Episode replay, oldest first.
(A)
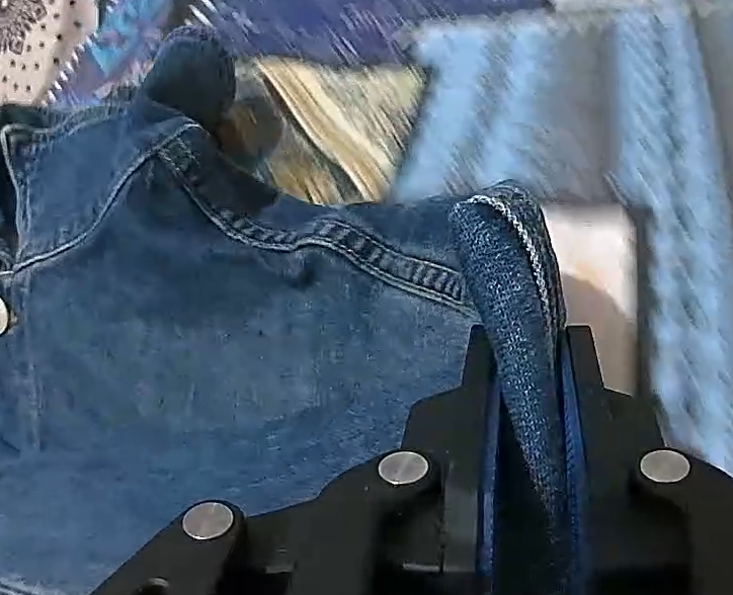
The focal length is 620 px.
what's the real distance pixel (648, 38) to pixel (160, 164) ~8.1 in
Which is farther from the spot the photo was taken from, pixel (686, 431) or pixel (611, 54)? Pixel (611, 54)
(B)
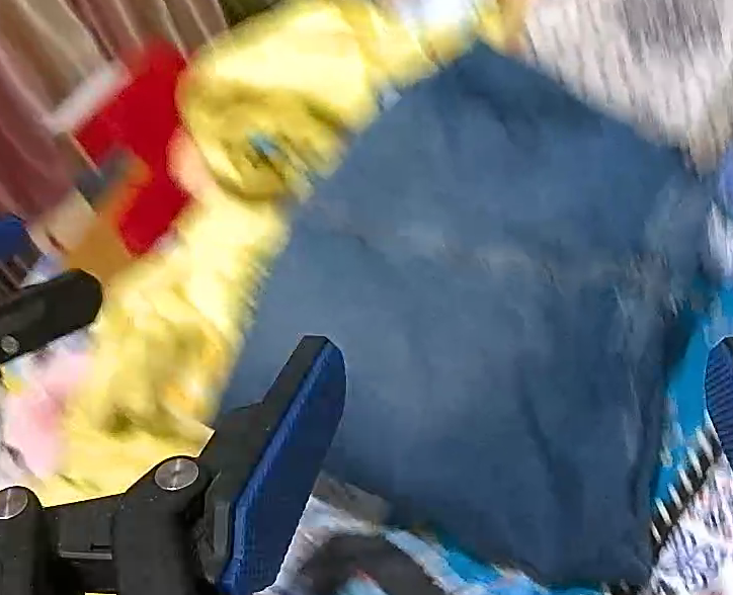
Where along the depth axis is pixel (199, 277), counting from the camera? ~19.3 in
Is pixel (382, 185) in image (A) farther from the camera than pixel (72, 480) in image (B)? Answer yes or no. No
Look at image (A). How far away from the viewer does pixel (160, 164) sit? ~8.0 in
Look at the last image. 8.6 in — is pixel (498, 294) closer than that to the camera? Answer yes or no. No
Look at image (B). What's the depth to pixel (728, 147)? ~15.4 in
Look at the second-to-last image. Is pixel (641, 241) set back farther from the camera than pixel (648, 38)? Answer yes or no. No
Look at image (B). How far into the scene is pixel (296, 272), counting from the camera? ~13.6 in
